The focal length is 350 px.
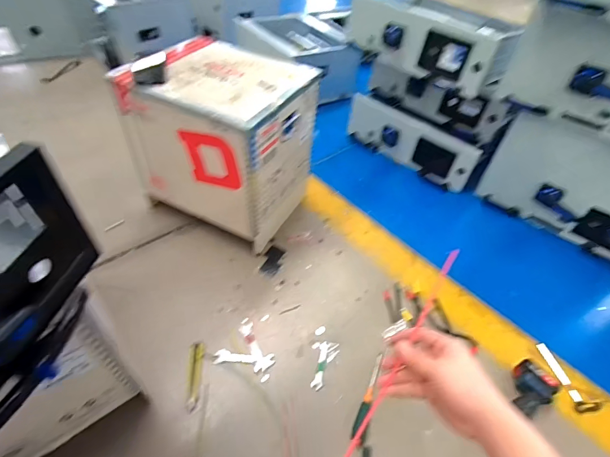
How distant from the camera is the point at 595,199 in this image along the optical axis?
3.732ft

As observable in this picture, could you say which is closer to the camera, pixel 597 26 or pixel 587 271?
pixel 597 26

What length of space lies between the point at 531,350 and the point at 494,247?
0.539m

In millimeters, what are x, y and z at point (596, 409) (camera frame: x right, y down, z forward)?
(707, 439, 849)

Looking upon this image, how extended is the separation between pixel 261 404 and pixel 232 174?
572 mm

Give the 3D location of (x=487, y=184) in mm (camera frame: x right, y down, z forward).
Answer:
(708, -170, 1357)

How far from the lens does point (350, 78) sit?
185.3 centimetres

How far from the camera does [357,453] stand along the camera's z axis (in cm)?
75.1

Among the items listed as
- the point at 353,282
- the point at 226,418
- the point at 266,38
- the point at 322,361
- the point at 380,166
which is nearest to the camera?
the point at 226,418

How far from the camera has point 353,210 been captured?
1260 mm

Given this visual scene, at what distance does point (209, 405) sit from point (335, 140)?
1230 millimetres

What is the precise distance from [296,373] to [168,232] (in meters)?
0.647

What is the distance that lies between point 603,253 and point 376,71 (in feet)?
3.627

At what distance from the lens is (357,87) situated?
6.198 feet

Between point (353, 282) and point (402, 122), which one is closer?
point (353, 282)

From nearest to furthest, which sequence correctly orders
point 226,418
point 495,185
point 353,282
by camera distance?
point 226,418 < point 353,282 < point 495,185

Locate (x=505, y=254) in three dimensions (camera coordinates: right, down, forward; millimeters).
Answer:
(804, 105, 1402)

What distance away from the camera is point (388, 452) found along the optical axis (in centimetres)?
76.0

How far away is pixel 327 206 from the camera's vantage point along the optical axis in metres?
1.277

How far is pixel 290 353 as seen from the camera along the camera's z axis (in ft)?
2.993

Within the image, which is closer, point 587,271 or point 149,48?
point 587,271

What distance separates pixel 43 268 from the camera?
0.417 meters

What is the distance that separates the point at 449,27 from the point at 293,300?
1022 millimetres
